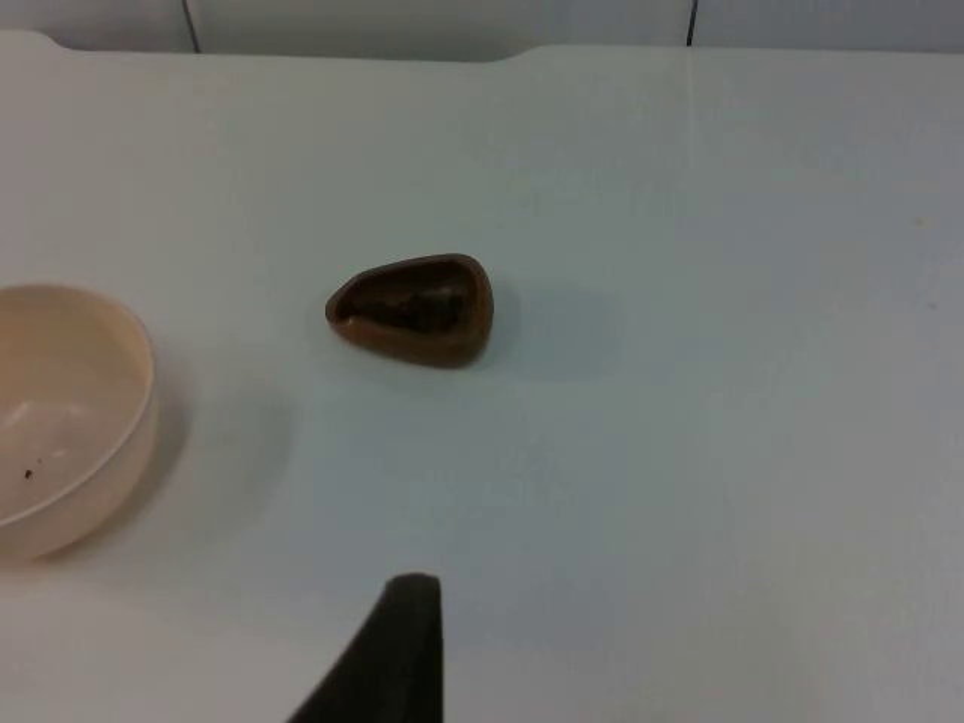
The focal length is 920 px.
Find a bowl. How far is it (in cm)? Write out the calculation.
Location: (79, 405)
Edges: (78, 289), (78, 539)
Apparent size = 539 - 289 = 250 px
True size ≈ 12.3 cm
Depth = focal length × true size / apparent size = 920 × 12.3 / 250 = 45.3 cm
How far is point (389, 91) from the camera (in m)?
0.689
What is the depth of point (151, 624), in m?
0.415
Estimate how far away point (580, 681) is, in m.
0.393
